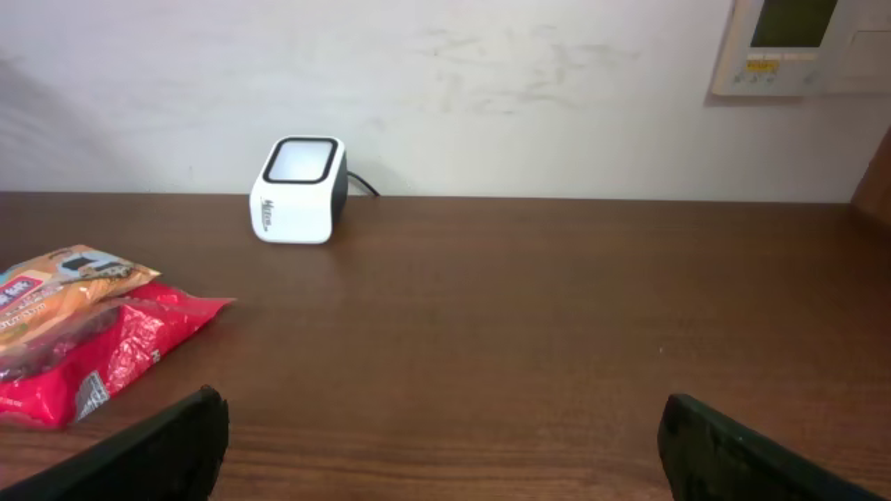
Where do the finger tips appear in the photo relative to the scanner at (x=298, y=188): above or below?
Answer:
Below.
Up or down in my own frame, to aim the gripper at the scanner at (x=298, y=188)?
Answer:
Down.
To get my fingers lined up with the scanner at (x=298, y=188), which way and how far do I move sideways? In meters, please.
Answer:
Left by 0.157 m.
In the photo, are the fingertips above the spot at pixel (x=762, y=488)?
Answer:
Yes.
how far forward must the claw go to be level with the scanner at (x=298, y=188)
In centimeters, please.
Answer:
39.7 cm.
